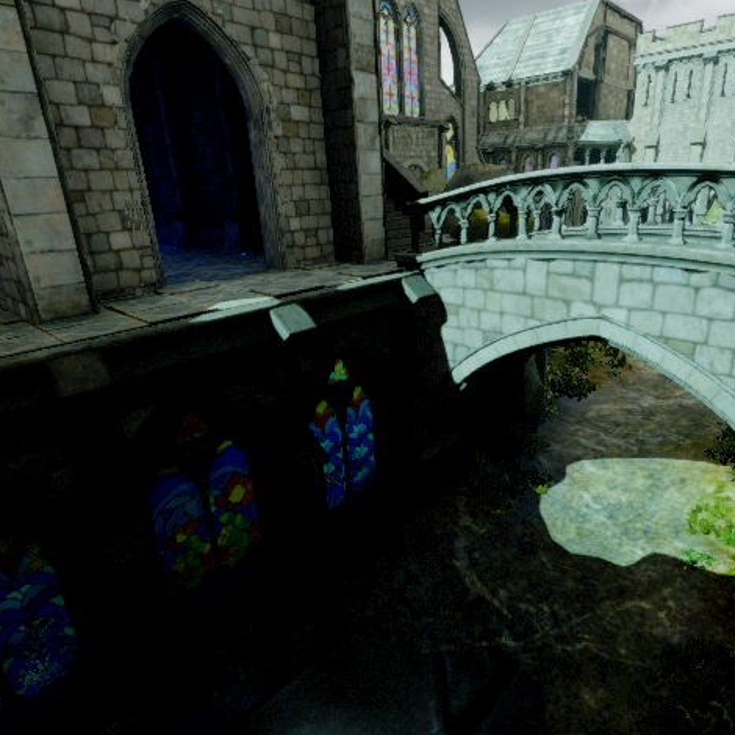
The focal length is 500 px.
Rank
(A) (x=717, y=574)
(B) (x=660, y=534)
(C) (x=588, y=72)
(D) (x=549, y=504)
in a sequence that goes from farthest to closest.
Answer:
(C) (x=588, y=72) → (D) (x=549, y=504) → (B) (x=660, y=534) → (A) (x=717, y=574)

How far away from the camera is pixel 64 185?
772cm

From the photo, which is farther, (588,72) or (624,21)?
(624,21)

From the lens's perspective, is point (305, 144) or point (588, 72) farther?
point (588, 72)

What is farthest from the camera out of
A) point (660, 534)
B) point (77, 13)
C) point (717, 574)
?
point (660, 534)

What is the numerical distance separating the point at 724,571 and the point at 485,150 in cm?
4393

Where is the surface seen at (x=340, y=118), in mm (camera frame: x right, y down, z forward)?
(-573, -5642, 11305)

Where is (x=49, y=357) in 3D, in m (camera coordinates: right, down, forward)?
(-3.80, -0.13, 6.43)

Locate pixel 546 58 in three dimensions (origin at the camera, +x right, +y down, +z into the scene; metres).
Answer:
(15.51, -26.66, 41.37)

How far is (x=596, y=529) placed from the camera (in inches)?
456

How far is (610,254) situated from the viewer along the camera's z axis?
7.81m

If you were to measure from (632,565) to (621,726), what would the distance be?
11.7 feet

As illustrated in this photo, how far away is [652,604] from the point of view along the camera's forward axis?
9398 mm

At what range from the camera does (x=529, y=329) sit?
367 inches

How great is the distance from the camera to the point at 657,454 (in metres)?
13.7

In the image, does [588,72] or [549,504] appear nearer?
[549,504]

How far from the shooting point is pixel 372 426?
38.9 ft

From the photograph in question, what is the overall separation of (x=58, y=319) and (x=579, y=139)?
43.0 metres

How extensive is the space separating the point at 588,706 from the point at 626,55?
5621 centimetres

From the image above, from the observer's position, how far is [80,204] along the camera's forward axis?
8859mm

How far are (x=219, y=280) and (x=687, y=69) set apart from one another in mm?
42745

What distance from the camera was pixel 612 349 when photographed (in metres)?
22.5

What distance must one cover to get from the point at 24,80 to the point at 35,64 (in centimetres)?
26
